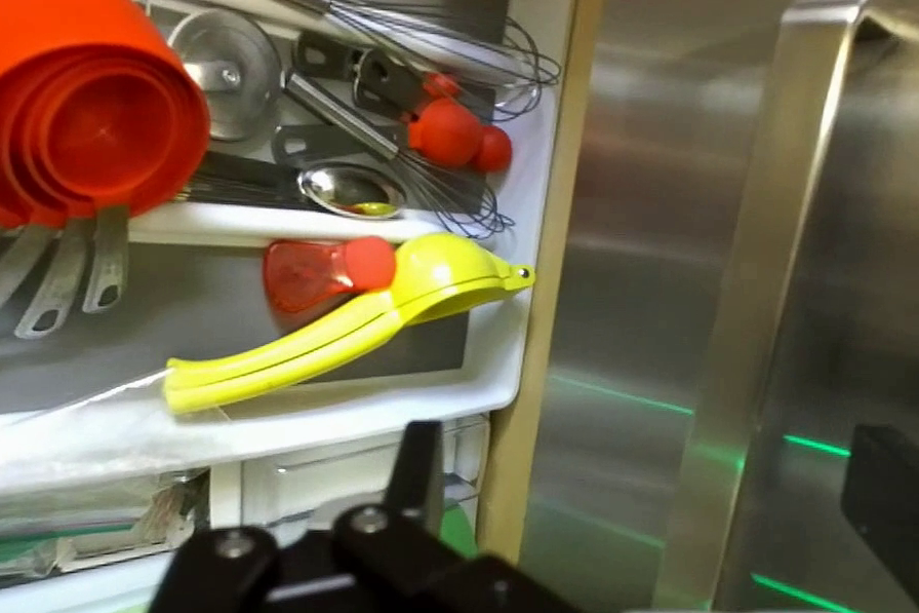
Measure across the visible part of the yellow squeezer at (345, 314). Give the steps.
Actual size ≈ 20.7 cm
Opposite edges: (164, 389), (493, 254)
Size in pixels = √((493 − 164)² + (389 − 254)²) = 356 px
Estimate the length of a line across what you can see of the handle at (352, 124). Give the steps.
Actual size ≈ 7.9 cm
Opposite edges: (286, 78), (397, 155)
Size in pixels = √((397 − 286)² + (155 − 78)²) = 135 px
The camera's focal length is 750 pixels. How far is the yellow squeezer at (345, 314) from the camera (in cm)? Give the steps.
Distance = focal length × actual size ÷ size in pixels = 750 × 20.7 ÷ 356 = 43.6 cm
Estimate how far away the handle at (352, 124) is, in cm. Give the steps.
Distance = focal length × actual size ÷ size in pixels = 750 × 7.9 ÷ 135 = 43.9 cm
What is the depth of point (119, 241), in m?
0.34
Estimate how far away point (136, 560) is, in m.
0.41
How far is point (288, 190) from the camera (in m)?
0.43
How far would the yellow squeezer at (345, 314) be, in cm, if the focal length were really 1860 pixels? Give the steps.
Distance = focal length × actual size ÷ size in pixels = 1860 × 20.7 ÷ 356 = 108.2 cm
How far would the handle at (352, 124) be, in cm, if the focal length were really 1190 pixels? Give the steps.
Distance = focal length × actual size ÷ size in pixels = 1190 × 7.9 ÷ 135 = 69.6 cm
